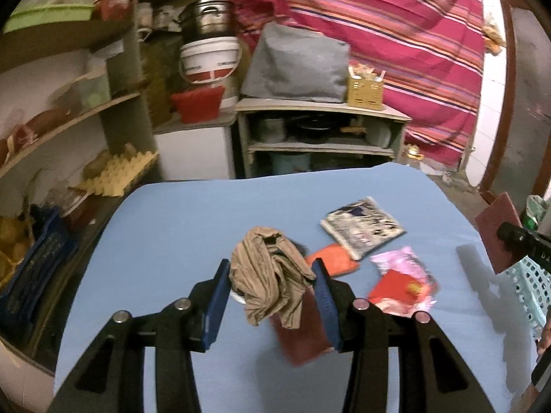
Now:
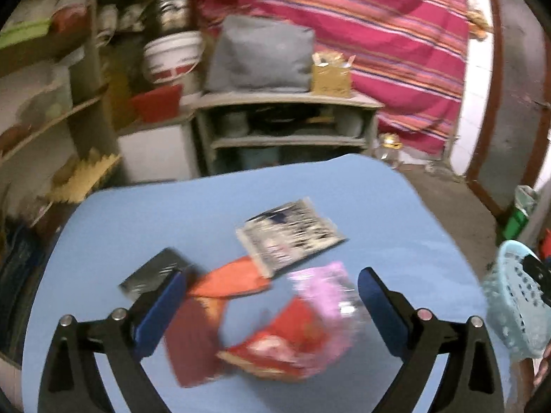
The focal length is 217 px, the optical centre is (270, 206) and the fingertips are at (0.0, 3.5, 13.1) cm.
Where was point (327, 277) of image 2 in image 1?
[403, 257]
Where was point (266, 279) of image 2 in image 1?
[355, 261]
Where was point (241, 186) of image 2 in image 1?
[304, 186]
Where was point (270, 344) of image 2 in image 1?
[384, 305]
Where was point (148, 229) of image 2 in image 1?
[213, 223]
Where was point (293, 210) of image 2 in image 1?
[365, 205]
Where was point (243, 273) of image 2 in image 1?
[335, 257]
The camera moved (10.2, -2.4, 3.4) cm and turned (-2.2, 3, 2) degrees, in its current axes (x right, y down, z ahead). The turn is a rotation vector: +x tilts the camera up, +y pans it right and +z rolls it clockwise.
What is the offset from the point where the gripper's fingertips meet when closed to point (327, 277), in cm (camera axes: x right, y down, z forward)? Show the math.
In image 1: (403, 257)
Lens distortion: too large to triangulate
Depth by eye ≈ 21.5 cm
Right of the camera ≈ 6.0 cm
Down from the camera ≈ 7.5 cm
From the fingertips = (right, down, depth) − fingertips = (6.0, 7.5, 21.5) − (0.0, 3.5, 13.1) = (6.0, 4.0, 8.4) cm
Between the fingers? no
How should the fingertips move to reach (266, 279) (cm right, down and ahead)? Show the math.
In image 1: (355, 261)
Lens distortion: too large to triangulate
Depth by eye ≈ 22.9 cm
Right of the camera ≈ -0.4 cm
Down from the camera ≈ 8.0 cm
From the fingertips = (right, down, depth) − fingertips = (-0.4, 8.0, 22.9) − (0.0, 3.5, 13.1) = (-0.4, 4.5, 9.8) cm
Between the fingers? no
